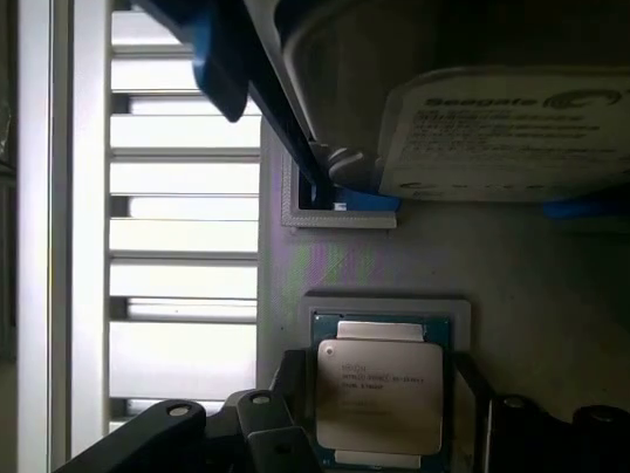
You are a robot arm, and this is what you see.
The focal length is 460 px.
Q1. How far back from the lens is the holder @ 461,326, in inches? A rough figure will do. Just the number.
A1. 6

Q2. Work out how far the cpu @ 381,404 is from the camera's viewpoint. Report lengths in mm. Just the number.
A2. 140

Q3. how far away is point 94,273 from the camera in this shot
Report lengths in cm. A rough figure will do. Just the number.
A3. 18

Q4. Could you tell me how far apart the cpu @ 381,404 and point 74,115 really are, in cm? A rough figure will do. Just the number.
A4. 16

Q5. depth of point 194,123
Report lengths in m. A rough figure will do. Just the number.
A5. 0.18

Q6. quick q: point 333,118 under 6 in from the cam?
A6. yes

